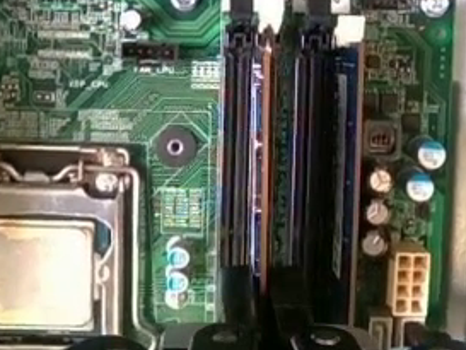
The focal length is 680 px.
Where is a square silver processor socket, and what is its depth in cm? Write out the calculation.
Position in the image: (38, 289)
Opposite edges: (40, 219), (40, 330)
Span in the image = 330 − 219 = 111 px
True span ≈ 3.3 cm
Depth = focal length × true span / span in the image = 680 × 3.3 / 111 = 20.2 cm
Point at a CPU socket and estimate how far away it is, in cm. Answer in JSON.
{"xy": [48, 255], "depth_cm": 19.4}
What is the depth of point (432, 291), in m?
0.20
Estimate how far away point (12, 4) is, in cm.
19.4
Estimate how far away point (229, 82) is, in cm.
17.5
